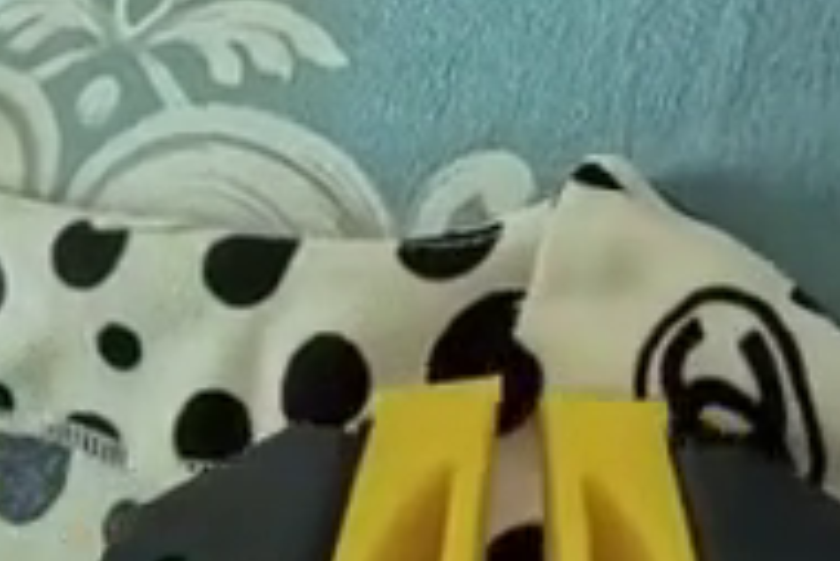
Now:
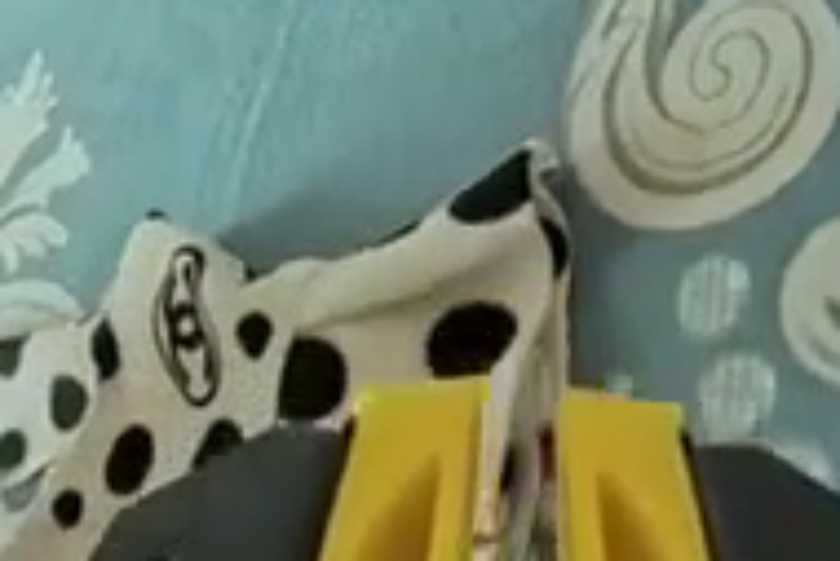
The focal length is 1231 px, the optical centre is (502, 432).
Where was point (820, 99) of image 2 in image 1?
out of view
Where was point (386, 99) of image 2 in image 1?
out of view
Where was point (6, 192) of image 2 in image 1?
out of view
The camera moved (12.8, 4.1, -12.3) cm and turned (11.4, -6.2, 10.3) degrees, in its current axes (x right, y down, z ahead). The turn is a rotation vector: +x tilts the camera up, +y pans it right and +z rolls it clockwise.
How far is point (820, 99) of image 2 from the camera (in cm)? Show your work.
Match in image 1: out of view, so can't triangulate
Depth by eye ~ 23.0 cm
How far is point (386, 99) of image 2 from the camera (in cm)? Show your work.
Match in image 1: out of view, so can't triangulate
Depth by eye ~ 31.0 cm
